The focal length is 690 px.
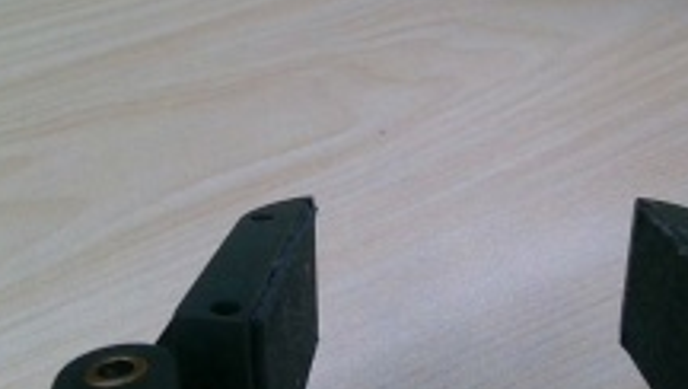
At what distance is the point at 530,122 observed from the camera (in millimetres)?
186

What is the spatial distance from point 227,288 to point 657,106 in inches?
5.82

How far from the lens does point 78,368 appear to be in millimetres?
74

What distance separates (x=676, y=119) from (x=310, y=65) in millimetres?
105

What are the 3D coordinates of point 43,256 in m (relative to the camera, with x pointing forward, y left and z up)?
(0.179, 0.073, -0.016)

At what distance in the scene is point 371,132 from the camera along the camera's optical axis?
191 mm

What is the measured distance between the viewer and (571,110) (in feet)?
0.616

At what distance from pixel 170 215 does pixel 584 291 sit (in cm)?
10.4

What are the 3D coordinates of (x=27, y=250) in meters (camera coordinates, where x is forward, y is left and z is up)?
(0.180, 0.077, -0.014)

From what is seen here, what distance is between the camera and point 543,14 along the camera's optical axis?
0.692 feet

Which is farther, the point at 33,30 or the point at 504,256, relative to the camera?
the point at 33,30

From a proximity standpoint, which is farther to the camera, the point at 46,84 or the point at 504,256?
the point at 46,84

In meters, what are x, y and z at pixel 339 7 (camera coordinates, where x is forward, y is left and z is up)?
(0.222, 0.000, 0.057)

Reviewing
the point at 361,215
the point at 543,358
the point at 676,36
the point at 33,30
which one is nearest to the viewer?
the point at 543,358

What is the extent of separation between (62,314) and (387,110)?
0.097m

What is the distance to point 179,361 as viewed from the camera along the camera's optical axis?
0.077 meters

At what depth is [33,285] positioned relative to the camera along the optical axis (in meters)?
0.174

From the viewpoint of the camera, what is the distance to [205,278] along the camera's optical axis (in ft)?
0.281

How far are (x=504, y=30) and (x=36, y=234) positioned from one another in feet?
0.463

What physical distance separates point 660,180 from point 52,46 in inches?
7.13

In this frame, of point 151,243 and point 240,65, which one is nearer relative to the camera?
point 151,243

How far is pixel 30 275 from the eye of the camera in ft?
0.576

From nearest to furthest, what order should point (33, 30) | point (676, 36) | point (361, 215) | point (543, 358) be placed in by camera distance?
point (543, 358) → point (361, 215) → point (676, 36) → point (33, 30)
